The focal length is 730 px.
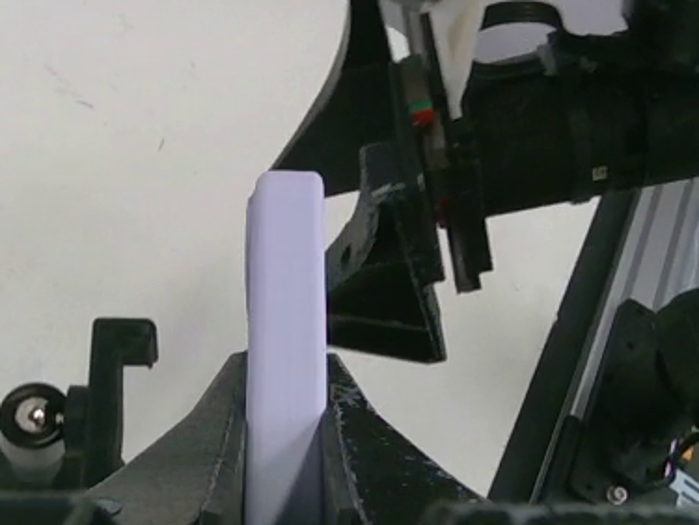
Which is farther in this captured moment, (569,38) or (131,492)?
(569,38)

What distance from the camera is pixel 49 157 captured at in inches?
21.00

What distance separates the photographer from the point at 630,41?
0.250m

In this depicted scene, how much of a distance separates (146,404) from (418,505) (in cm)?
41.7

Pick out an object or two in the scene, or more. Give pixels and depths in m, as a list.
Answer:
- phone stand (40, 419): 0.266 m

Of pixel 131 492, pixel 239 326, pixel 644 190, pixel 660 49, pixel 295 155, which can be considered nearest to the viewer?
pixel 131 492

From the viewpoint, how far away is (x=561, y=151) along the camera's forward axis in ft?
0.852

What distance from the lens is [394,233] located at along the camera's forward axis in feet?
0.788

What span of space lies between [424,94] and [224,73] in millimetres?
436

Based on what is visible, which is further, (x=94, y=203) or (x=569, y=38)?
(x=94, y=203)

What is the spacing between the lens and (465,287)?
0.950 feet

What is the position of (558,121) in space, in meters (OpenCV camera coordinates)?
(0.071, -0.048, 0.258)

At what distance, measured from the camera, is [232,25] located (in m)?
0.672

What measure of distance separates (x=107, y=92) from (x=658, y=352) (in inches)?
18.41

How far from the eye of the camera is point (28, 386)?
0.887 ft

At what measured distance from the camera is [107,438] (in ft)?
0.872

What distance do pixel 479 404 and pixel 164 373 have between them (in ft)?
0.770

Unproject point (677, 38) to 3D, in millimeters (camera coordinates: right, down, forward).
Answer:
(97, -66, 225)
